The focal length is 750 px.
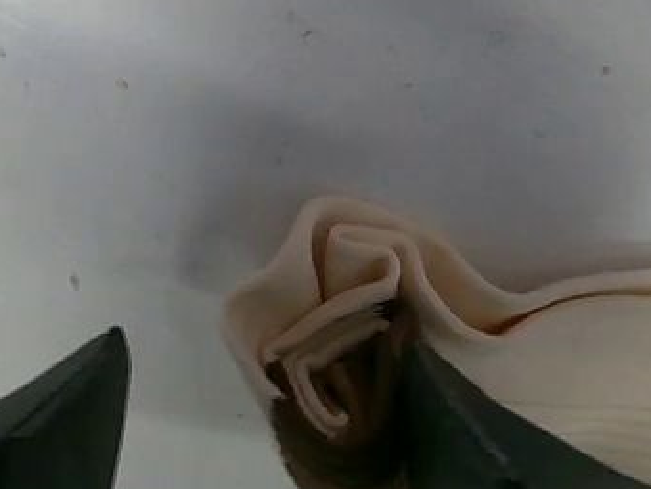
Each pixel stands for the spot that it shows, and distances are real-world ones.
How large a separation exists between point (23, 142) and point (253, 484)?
126mm

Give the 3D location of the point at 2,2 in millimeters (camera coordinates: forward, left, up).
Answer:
(130, 57, 42)

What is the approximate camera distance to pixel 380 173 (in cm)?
16.0

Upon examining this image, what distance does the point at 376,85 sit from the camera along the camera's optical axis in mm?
147

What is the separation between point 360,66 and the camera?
5.69 inches

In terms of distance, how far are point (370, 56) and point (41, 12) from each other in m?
0.060

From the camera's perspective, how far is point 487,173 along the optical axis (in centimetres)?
16.2

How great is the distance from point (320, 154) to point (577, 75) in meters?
0.053

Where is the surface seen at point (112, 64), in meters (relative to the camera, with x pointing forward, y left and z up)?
(0.139, 0.040, 0.034)

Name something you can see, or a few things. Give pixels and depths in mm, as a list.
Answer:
- cream sock (584, 376): 197 mm
- tan-brown sock (355, 472): 162 mm

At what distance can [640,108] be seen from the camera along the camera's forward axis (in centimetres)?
15.6

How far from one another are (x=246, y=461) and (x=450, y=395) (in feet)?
0.395

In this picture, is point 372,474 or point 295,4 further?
point 372,474

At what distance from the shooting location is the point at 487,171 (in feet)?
0.532

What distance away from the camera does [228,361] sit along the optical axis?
0.189 m

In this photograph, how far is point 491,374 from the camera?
18.8 cm

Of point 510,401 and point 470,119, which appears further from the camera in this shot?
point 510,401

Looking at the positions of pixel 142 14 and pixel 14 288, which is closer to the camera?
pixel 142 14
